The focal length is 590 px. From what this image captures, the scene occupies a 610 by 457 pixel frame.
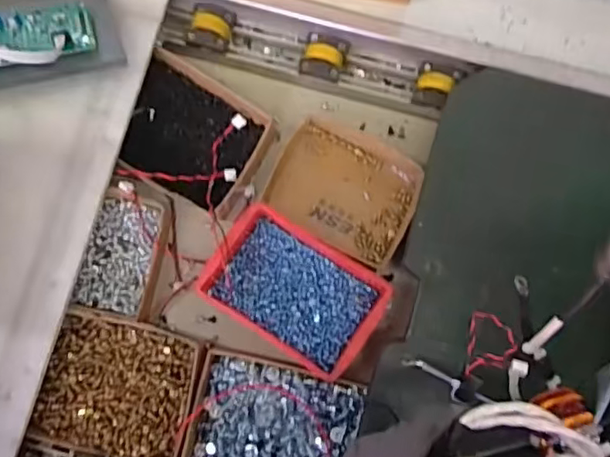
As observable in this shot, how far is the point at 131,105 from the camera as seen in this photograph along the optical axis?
0.715 m

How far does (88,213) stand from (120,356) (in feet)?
0.566

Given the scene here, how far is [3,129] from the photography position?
0.701m

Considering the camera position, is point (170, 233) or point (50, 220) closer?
point (50, 220)

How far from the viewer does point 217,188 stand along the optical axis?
2.427 feet

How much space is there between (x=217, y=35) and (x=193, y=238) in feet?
0.854

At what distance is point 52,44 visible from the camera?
0.684 m

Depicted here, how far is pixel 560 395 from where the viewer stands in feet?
1.734

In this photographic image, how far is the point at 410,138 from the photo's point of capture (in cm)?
77.9

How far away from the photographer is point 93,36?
712 millimetres

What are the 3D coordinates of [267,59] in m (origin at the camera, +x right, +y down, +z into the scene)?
(-0.049, -0.220, 0.778)

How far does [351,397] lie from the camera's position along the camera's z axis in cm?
69.3

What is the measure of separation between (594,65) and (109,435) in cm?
72.6

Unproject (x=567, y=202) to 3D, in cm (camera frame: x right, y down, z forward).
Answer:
(31.1, -3.1, 70.2)

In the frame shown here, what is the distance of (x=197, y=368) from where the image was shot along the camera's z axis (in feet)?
2.274

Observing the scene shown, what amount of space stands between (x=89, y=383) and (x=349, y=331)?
31.6cm

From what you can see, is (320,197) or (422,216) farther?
(320,197)

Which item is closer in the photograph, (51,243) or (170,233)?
(51,243)

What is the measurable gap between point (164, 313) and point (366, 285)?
0.256m

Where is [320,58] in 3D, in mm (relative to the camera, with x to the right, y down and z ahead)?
(19, -214, 749)

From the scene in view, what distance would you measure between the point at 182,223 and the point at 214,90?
0.180 metres
